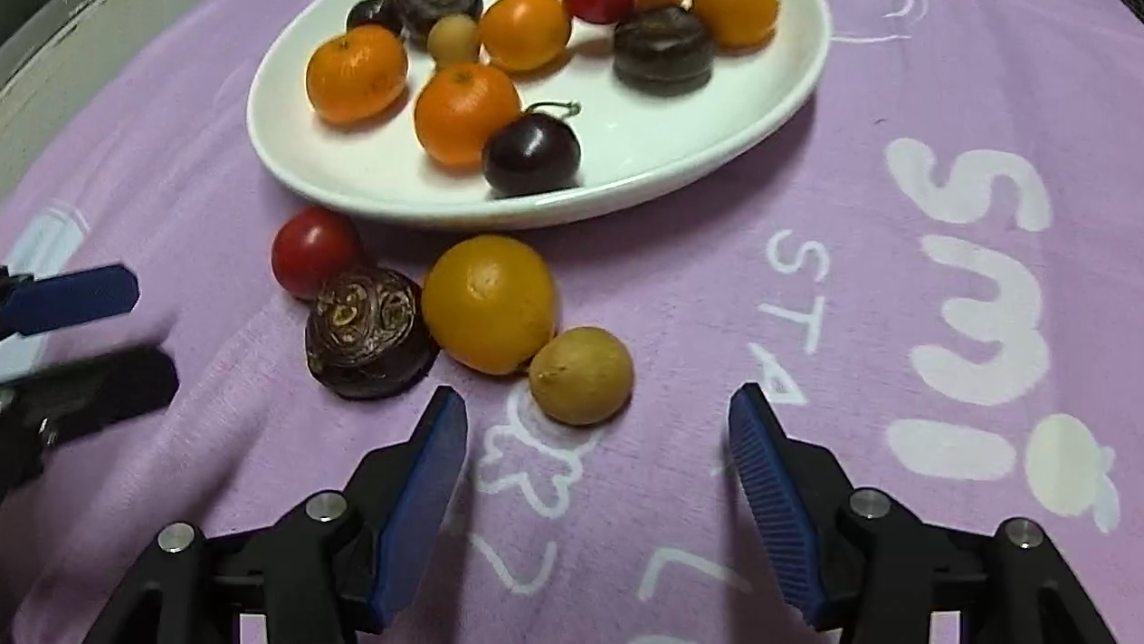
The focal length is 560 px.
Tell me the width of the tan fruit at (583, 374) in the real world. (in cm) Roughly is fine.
Something like 3 cm.

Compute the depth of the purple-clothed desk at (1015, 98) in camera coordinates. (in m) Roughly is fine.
Its depth is about 0.21 m.

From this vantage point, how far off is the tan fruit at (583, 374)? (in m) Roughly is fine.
I'd estimate 0.13 m.

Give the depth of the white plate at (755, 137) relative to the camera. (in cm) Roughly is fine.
It's roughly 15 cm from the lens.

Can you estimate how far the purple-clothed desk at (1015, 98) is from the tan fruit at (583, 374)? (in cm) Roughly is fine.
Roughly 24 cm in a straight line.

